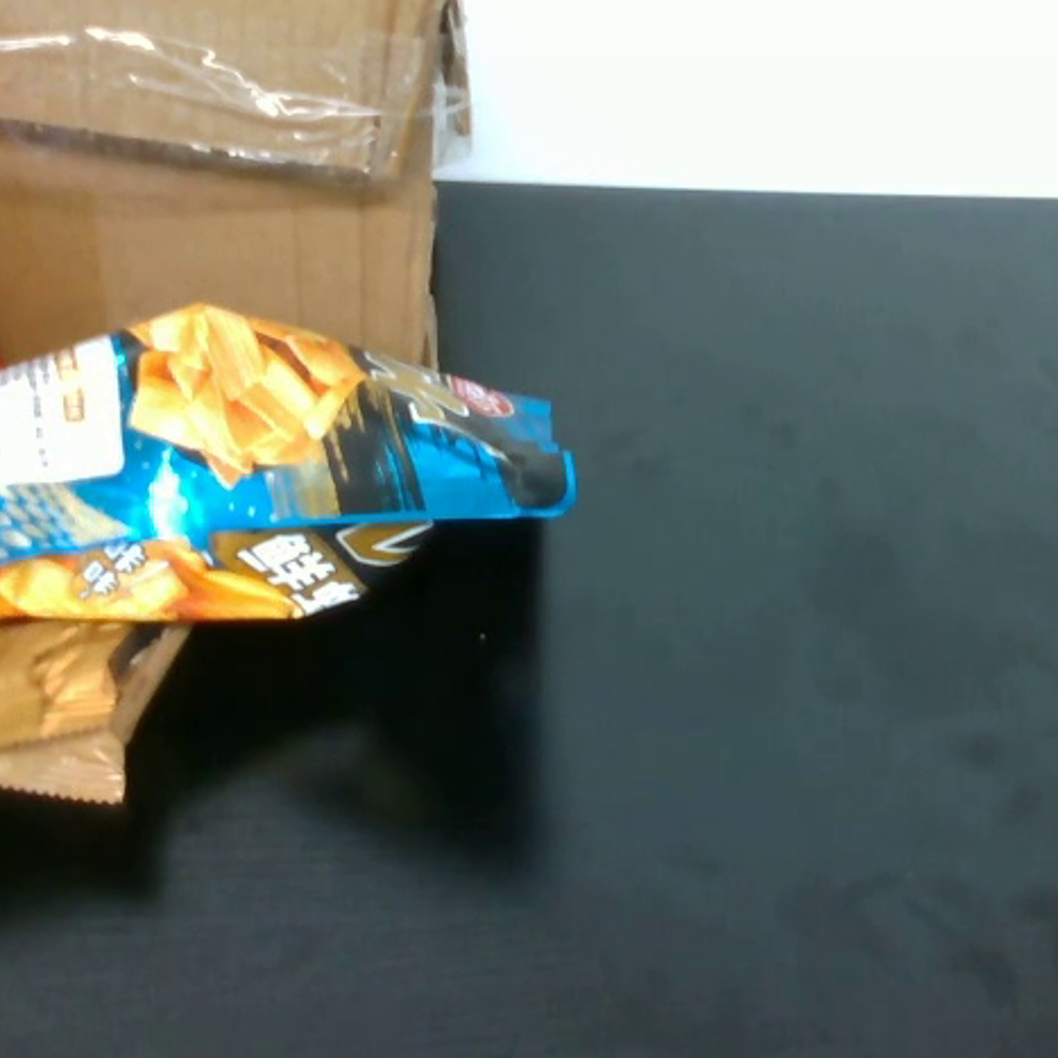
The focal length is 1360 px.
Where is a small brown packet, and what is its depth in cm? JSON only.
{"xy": [87, 683], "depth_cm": 33.1}
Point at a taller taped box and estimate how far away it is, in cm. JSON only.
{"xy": [186, 134], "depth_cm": 33.3}
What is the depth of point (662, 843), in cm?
35.9
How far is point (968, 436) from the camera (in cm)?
50.8
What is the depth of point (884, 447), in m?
0.495
